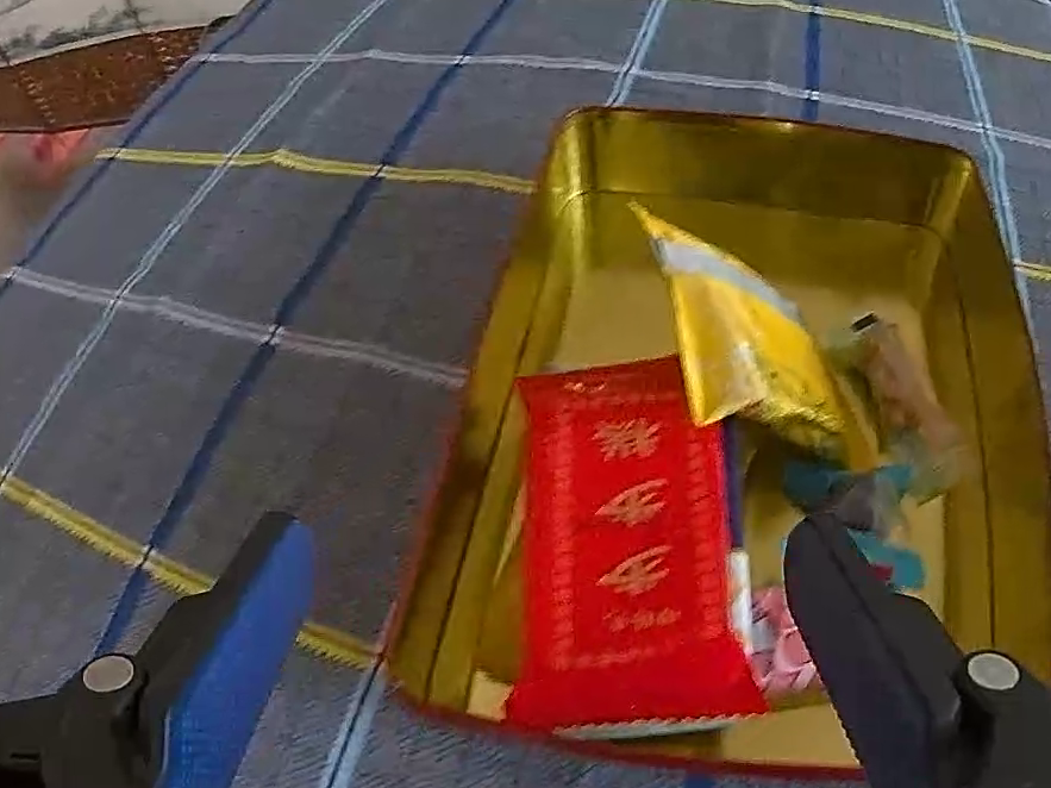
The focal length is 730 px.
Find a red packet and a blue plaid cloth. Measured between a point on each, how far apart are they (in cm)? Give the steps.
Red packet: pixel (635, 644), depth: about 16.1 cm
Blue plaid cloth: pixel (231, 327), depth: about 30.5 cm
Offset in the image plane: about 17.8 cm
Depth offset = 30.5 - 16.1 = 14.4 cm
Total distance = sqrt(offset in the image plane^2 + depth offset^2) = sqrt(17.8^2 + 14.4^2) = 22.9 cm
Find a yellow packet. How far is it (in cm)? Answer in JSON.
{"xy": [746, 354], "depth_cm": 20.2}
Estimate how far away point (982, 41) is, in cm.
40.7
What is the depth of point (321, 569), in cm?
23.2
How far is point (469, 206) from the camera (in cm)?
33.7
